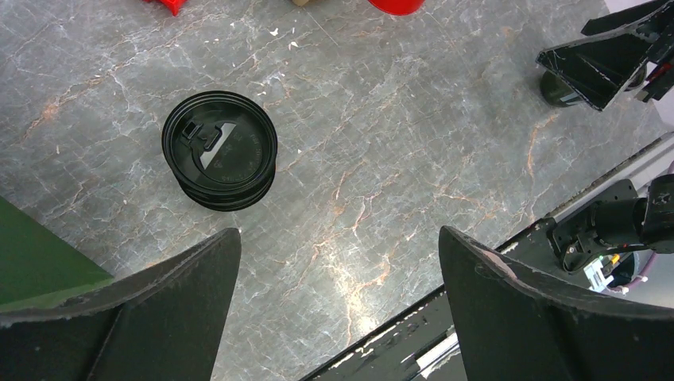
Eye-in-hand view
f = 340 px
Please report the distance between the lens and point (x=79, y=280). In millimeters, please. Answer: I'd estimate 239 millimeters.
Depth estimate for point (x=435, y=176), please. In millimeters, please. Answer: 432 millimeters or so.
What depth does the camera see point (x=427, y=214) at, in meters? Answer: Depth: 0.420 meters.
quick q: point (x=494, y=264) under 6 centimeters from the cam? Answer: No
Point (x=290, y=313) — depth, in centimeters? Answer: That's 35.0 centimeters.
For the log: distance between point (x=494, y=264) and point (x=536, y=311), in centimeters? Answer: That's roughly 2.5 centimeters.
